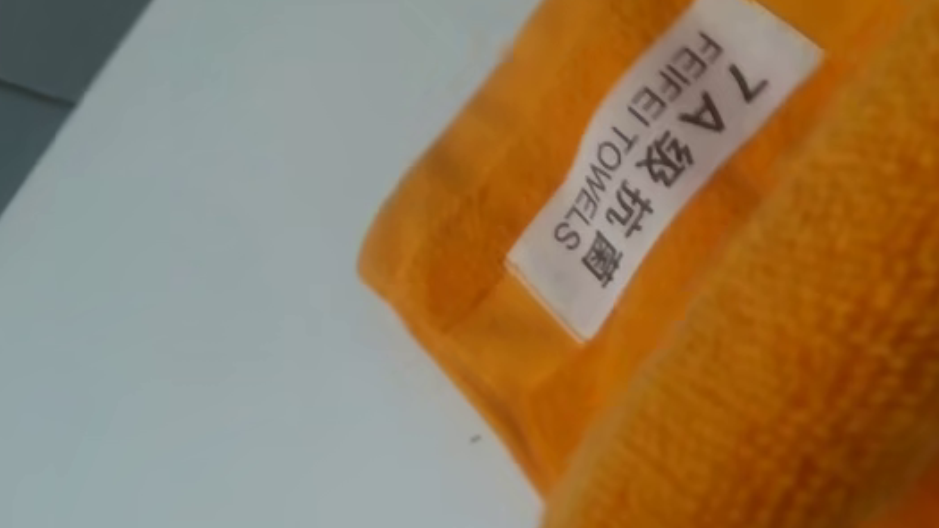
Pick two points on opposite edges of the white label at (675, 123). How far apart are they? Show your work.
Physical size ≈ 7.7 cm
Edge pixels: (535, 294), (768, 12)
Apparent size = √((768 − 535)² + (294 − 12)²) = 366 px
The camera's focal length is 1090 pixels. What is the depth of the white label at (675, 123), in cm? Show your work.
Depth = focal length × physical size / apparent size = 1090 × 7.7 / 366 = 22.9 cm
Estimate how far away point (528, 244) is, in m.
0.25
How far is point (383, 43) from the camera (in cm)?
28.6
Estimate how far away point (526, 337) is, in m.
0.25
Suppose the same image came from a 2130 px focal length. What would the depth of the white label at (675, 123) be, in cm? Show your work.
Depth = focal length × physical size / apparent size = 2130 × 7.7 / 366 = 44.8 cm
